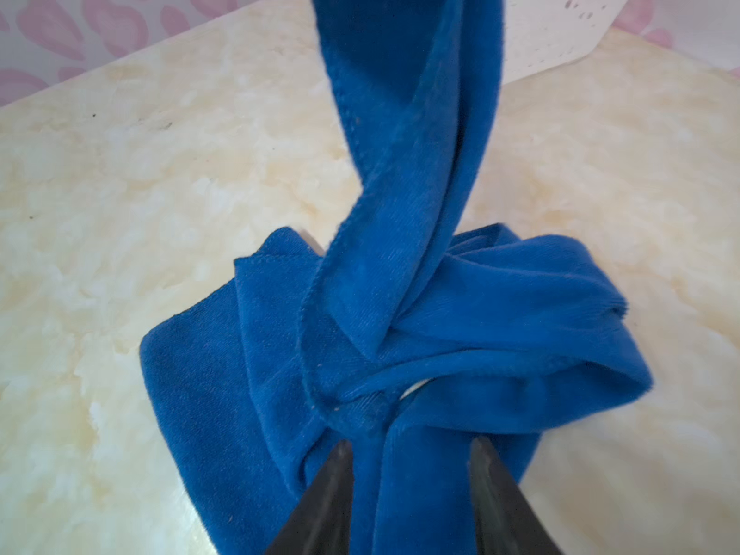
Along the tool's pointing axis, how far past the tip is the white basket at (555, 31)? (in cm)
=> Something like 24.7 cm.
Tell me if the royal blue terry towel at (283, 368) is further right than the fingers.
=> no
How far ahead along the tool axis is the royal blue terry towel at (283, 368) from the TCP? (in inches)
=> 2.6 in along the approach axis.
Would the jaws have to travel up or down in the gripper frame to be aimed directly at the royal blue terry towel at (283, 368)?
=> The gripper should go down.
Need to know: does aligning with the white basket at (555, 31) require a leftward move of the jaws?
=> no
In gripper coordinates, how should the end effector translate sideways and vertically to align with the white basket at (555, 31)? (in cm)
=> It's 12.2 cm right and 14.2 cm up in the gripper's frame.
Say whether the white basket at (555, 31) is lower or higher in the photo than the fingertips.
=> In the photo, the white basket at (555, 31) appears higher than the fingertips.
